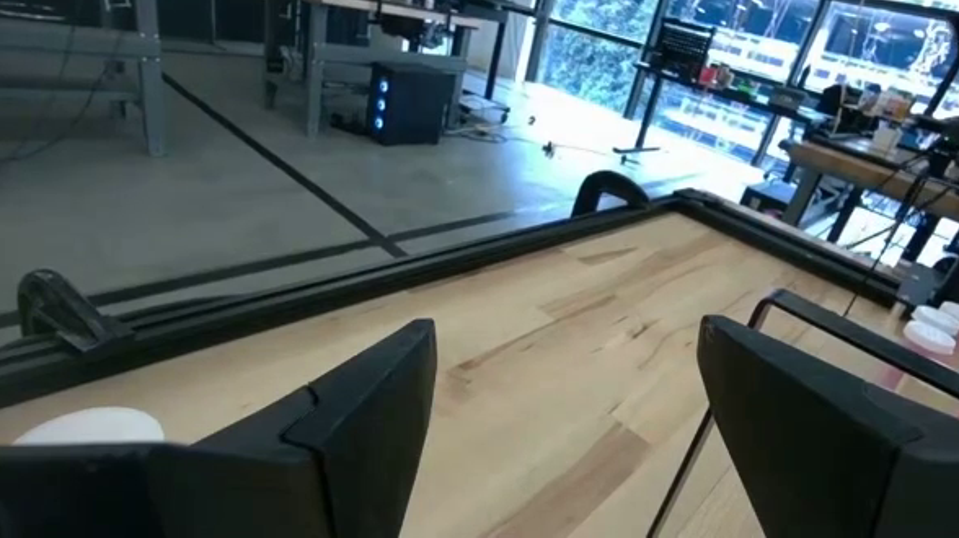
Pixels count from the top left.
<question>Measure the sideways offset of the larger white cap @ column 101, row 424 from the jaws. No need to be exact.</question>
<answer>Left by 16cm.</answer>
<question>What's the approach distance from the fingertips to the larger white cap @ column 101, row 424? No need to be exact.</question>
<answer>6cm.</answer>
<question>Vertical offset of the larger white cap @ column 101, row 424 w.r.t. gripper axis, tool frame. No need to be exact.</question>
<answer>Down by 7cm.</answer>
